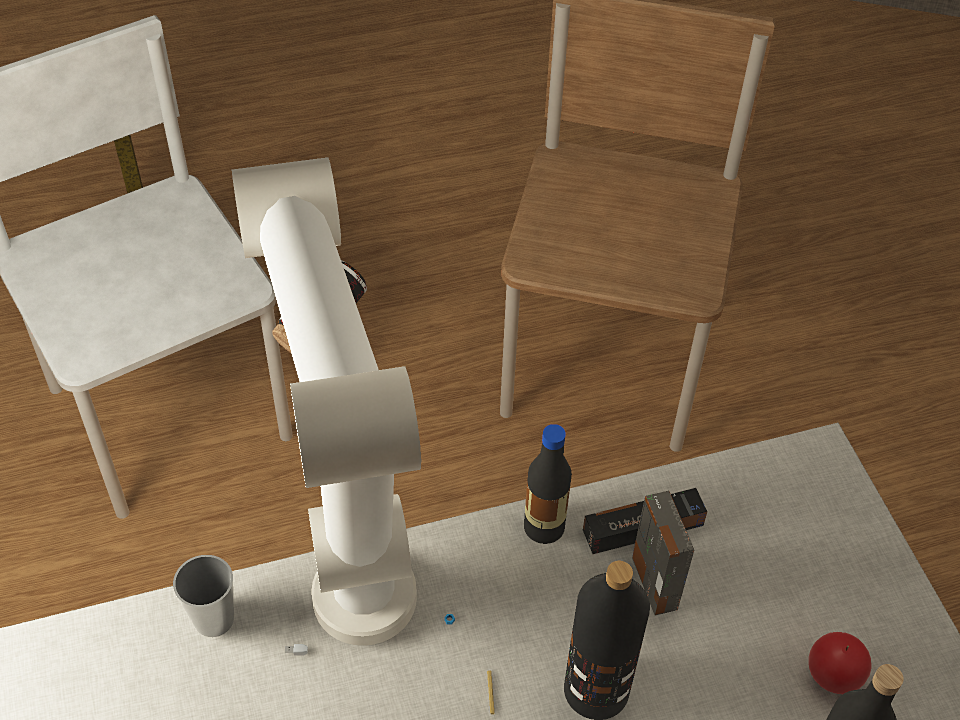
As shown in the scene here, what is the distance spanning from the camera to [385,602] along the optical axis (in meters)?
1.832

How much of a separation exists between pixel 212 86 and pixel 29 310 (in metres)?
1.297

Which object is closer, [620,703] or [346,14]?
[620,703]

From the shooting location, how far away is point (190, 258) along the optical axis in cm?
264.2

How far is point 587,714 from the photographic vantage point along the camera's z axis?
1.770m

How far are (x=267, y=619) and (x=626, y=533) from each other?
0.516 m

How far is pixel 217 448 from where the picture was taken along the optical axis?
291.8cm

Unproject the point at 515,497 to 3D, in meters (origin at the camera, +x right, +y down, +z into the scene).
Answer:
(0.075, 0.291, 2.855)

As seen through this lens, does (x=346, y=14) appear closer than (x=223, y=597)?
No

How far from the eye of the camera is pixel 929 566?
9.085 ft

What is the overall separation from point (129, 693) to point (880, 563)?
3.478 feet

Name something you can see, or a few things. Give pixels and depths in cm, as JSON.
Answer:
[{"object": "box", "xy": [662, 552], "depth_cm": 177.7}]

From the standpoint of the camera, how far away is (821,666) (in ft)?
5.804

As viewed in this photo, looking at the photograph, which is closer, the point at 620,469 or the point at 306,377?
the point at 306,377

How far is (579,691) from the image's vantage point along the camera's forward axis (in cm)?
173.5

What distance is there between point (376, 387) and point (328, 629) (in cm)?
59.2

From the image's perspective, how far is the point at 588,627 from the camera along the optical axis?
1.604 metres

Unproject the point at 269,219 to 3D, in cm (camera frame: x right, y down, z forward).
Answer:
(-25.0, -16.7, 160.0)
